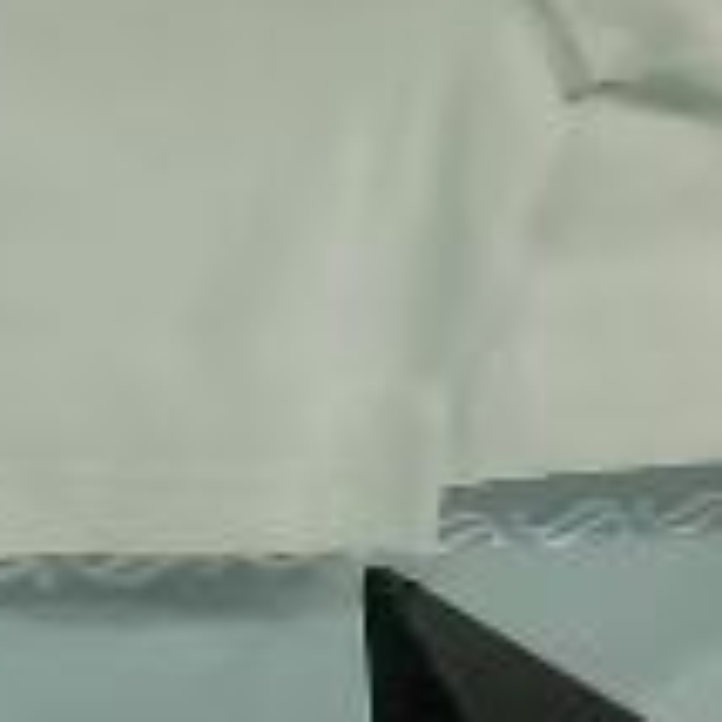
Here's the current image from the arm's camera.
Check if the point at column 657, row 192 is closer to camera than the point at column 77, row 320. (Y/N)
N.
Check if the point at column 185, row 185 is closer to camera than the point at column 684, row 705. (Y/N)
Y.
Give the depth of the point at column 401, row 374 relative to the camera. Use inches.
The depth is 13.3 in.
Work out how far the point at column 401, row 374 is from the point at column 185, row 185. Use inches.
That's roughly 2.5 in.
Give the 3D distance separating the point at column 684, row 705 and the point at column 77, row 320. Use inches.
Close to 7.0 in.
Distance of the point at column 624, row 455 from the lens in inches?
Maybe 14.6 in.
